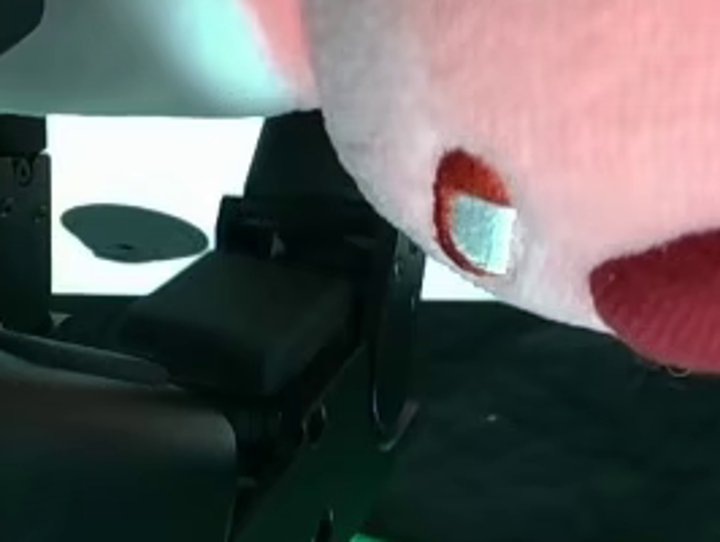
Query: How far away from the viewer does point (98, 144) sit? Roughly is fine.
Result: 32 centimetres
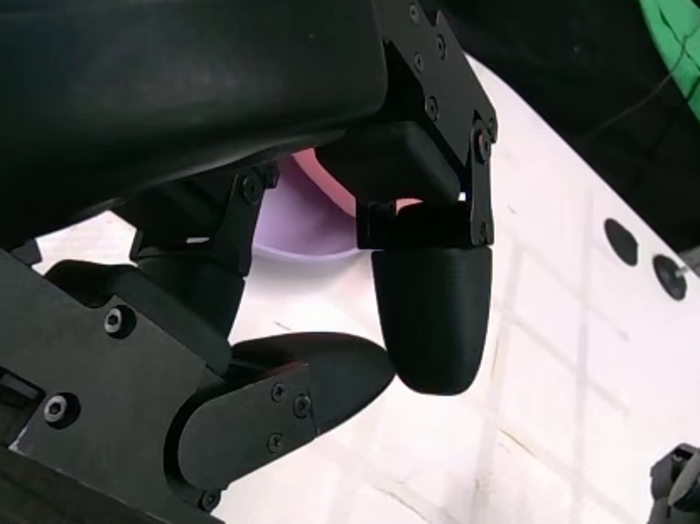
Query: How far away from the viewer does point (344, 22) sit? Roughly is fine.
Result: 8 centimetres
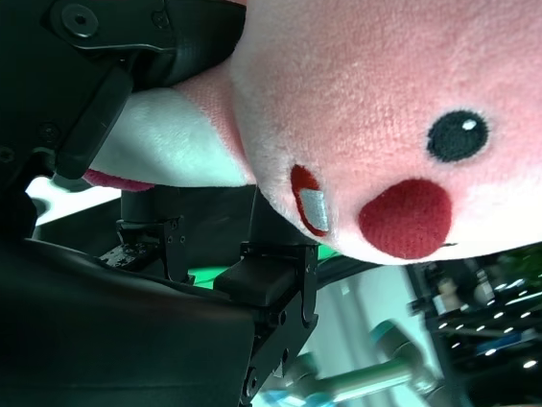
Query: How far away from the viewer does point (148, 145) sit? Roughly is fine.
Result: 8 centimetres
